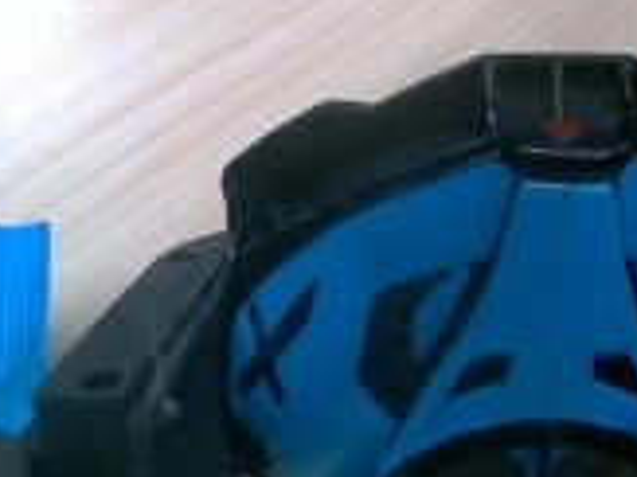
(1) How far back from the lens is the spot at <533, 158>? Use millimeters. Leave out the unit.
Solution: 70
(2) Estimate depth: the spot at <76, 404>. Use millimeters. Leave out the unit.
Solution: 70
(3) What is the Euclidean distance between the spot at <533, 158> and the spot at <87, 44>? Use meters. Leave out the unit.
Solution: 0.244
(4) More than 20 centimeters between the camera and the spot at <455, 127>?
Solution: no
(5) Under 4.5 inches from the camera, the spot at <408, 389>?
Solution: yes
